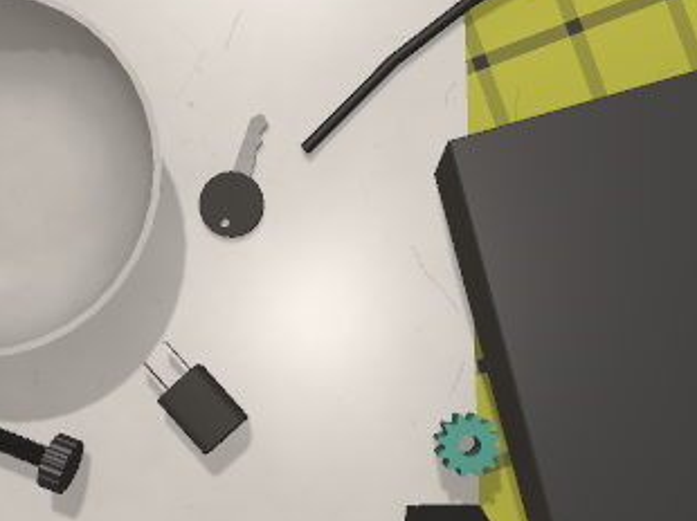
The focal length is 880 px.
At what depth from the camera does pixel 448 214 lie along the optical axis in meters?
0.364

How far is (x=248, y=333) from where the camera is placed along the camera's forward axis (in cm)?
36.9

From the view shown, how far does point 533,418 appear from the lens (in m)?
0.311

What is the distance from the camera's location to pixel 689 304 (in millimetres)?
316

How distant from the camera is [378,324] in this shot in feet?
1.212

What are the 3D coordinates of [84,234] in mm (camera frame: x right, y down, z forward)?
(-113, -11, 371)

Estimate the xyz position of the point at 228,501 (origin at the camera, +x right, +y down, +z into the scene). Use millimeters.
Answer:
(-50, 102, 360)

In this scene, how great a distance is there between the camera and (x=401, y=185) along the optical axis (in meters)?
0.377

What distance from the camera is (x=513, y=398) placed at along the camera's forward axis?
12.59 inches

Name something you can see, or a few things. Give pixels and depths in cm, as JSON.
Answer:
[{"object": "key", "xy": [237, 189], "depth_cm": 37.4}, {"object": "bolt", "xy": [28, 450], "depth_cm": 34.8}, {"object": "plug", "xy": [198, 405], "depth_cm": 34.9}, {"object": "gear", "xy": [480, 448], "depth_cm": 34.6}, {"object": "box", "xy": [684, 349], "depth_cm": 31.4}]

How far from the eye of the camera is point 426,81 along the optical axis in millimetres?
382
